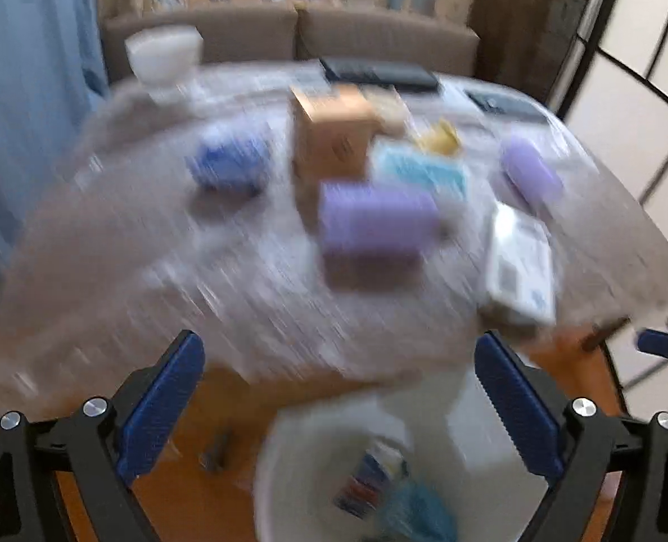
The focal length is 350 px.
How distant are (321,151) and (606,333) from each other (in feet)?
4.52

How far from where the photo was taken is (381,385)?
0.17m

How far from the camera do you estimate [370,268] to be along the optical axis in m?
0.21

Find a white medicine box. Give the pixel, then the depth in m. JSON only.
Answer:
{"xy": [520, 265], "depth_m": 0.210}

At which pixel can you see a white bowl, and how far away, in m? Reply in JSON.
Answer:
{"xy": [163, 55], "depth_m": 0.273}

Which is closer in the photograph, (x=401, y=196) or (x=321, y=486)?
(x=401, y=196)

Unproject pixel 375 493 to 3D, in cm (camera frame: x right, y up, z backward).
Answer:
(5.2, -29.1, -38.0)

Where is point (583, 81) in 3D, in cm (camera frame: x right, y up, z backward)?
(92.0, 67.6, -87.5)

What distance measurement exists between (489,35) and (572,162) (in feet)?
5.64

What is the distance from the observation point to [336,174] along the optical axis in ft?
0.85

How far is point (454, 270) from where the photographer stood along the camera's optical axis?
22.4cm

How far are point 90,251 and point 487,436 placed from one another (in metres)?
0.42

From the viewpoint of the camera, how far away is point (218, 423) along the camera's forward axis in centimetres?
14.9

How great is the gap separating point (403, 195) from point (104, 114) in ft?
1.14

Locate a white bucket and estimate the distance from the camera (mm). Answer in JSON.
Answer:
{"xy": [284, 524], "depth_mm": 185}

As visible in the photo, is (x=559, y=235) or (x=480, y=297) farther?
(x=559, y=235)

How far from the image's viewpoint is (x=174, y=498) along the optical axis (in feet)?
1.68

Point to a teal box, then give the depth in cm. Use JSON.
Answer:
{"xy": [422, 170], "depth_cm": 24.7}

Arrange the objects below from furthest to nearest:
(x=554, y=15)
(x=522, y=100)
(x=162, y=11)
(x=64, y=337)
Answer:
(x=554, y=15) → (x=162, y=11) → (x=522, y=100) → (x=64, y=337)

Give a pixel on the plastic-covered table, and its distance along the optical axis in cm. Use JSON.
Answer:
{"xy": [172, 271], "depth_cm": 19.3}

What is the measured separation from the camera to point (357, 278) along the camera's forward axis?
21.0 centimetres

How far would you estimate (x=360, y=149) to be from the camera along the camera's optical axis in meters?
0.25

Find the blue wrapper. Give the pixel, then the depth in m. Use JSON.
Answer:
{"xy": [419, 513], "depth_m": 0.329}
